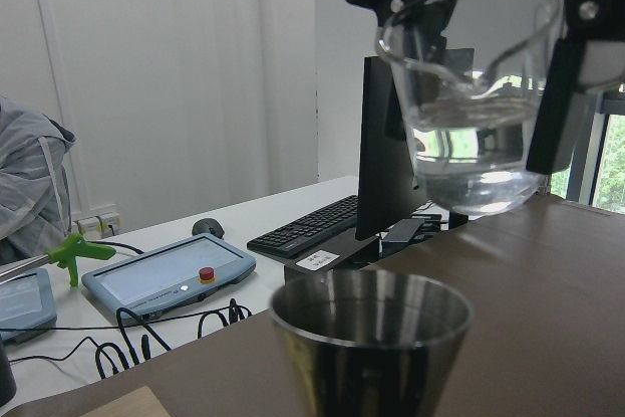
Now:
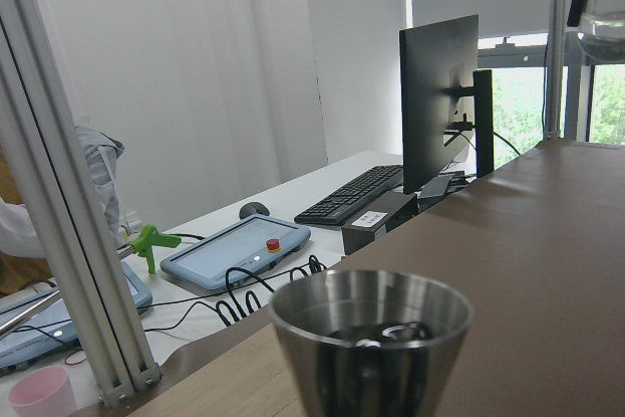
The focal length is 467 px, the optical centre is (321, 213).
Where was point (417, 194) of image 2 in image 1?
[381, 236]
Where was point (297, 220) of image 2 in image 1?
[249, 246]
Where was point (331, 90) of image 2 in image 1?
[330, 106]
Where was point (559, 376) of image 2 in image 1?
out of view
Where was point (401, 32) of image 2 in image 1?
[366, 59]
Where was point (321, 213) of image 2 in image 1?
[275, 242]
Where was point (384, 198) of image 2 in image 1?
[341, 237]
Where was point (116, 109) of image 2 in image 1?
[106, 96]
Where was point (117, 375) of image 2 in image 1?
out of view
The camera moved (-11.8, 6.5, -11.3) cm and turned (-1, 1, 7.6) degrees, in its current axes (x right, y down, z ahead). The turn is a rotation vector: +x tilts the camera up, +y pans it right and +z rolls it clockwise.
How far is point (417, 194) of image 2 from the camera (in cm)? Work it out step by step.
Same point in image 1: (381, 236)
Lens distortion: small
Without the rotation = (381, 236) rotated by (1, -1, -7.6) degrees = (375, 220)
Parallax in x = 375 - 417 = -42 px
Pixels from centre = 375 - 321 = 54 px
Depth = (focal length * move right - pixels from centre * move ahead) / parallax = (467 * (-11.8) - 54 * (-11.3)) / (-42) = (-5510.6 - (-610.2)) / (-42) = -4900.4 / (-42) = 116.7 cm
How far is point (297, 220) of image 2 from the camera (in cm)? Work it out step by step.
Same point in image 1: (249, 246)
Lens distortion: small
Without the rotation = (249, 246) rotated by (1, -1, -7.6) degrees = (245, 248)
Parallax in x = 245 - 297 = -52 px
Pixels from centre = 245 - 321 = -76 px
Depth = (focal length * move right - pixels from centre * move ahead) / parallax = (467 * (-11.8) - (-76) * (-11.3)) / (-52) = (-5510.6 - 858.8) / (-52) = -6369.4 / (-52) = 122.5 cm
